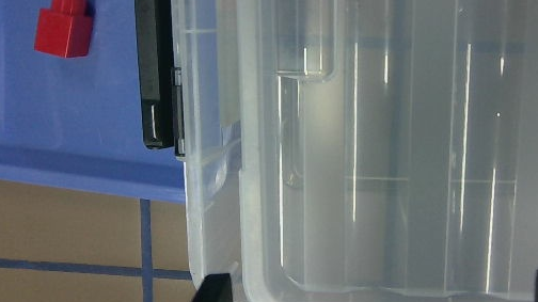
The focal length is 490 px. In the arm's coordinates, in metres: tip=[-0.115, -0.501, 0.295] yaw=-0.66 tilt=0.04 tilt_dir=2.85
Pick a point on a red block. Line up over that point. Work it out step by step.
Red block: pixel (65, 27)
Spot straight below the gripper: (371, 124)
Gap right in the image ≈ -0.262 m
Gap up in the image ≈ 0.094 m
Image right, in the arm's axes = (cos(yaw), sin(yaw)) = (cos(-0.66), sin(-0.66)) = (0.790, -0.613)
Image up, in the arm's axes = (-sin(yaw), cos(yaw)) = (0.613, 0.790)
Move = gap right × image right + gap up × image up = -0.262 × (0.790, -0.613) + 0.094 × (0.613, 0.790) = (-0.149, 0.235) m
New position = tip + move = (-0.115, -0.501) + (-0.149, 0.235) = (-0.264, -0.266) m
Distance to move = √((-0.149)² + 0.235²) = 0.278 m
Lined up already (within 0.02 m)? 0.278 ≥ 0.02, so no
